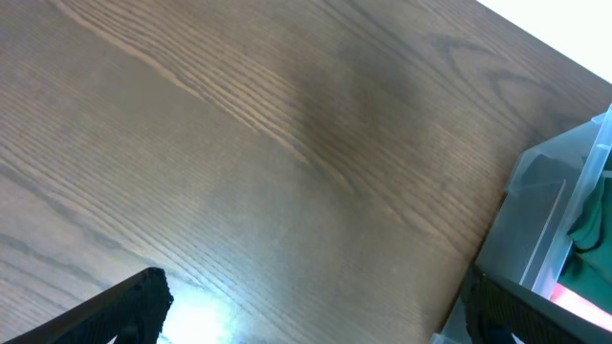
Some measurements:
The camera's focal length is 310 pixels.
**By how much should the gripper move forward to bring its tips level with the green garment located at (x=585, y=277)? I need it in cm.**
13.3cm.

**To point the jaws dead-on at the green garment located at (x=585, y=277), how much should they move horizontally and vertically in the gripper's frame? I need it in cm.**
Right: 24.6cm and down: 13.0cm.

